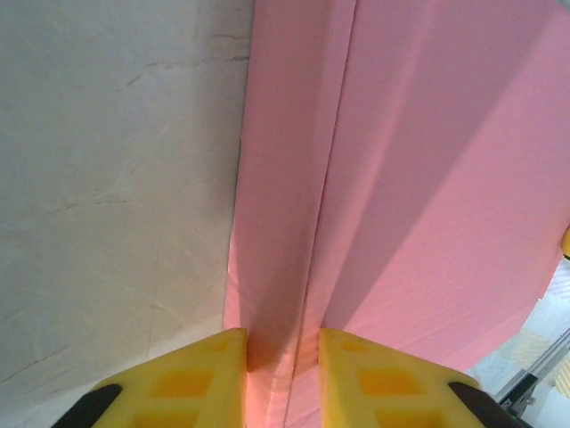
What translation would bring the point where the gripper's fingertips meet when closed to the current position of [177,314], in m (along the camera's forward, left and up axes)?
(0.002, 0.028, 0.008)

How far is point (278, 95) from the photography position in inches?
2.93

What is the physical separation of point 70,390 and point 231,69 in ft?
0.280

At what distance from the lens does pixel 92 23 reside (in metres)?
0.061

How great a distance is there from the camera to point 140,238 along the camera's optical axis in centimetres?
8.1

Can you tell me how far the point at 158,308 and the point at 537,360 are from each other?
552 mm

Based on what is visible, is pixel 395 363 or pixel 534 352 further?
pixel 534 352

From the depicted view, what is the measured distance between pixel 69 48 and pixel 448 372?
92 millimetres

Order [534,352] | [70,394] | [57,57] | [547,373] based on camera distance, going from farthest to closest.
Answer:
[547,373] → [534,352] → [70,394] → [57,57]

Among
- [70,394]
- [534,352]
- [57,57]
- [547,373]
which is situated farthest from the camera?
[547,373]

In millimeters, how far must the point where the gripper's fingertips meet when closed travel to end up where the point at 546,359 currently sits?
581

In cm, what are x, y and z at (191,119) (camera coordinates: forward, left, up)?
(7.8, 2.0, 2.1)

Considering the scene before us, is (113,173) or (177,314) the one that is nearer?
(113,173)

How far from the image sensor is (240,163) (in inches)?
3.42

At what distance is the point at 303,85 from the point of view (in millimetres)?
69

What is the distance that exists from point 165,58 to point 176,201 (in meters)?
0.031

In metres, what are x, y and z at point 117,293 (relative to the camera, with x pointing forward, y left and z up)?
(0.082, 0.038, -0.019)

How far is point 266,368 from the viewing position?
93mm

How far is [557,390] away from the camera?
2.088ft

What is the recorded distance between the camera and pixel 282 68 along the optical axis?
0.072 metres

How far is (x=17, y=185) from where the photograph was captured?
0.063 m

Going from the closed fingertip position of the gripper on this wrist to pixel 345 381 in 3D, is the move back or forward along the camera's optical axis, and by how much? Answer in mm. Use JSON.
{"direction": "back", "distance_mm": 28}

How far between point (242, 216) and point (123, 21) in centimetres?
4.8

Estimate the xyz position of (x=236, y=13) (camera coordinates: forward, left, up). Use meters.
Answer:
(0.075, 0.009, 0.044)

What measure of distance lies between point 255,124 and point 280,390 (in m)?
0.070

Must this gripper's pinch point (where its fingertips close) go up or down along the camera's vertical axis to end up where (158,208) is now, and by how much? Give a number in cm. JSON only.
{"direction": "up", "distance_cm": 3.7}

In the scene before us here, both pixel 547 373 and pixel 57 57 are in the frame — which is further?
pixel 547 373
